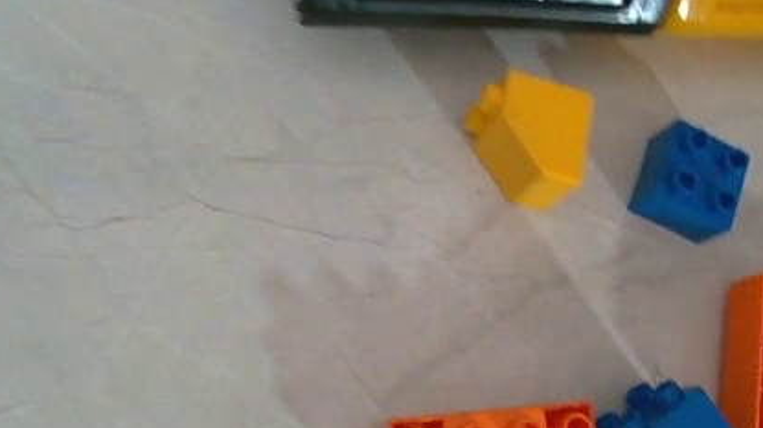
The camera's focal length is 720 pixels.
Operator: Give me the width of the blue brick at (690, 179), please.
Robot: roughly 1.4 inches
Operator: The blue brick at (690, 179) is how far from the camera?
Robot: roughly 9.6 inches
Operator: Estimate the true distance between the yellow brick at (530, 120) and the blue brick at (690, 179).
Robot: roughly 2.5 inches
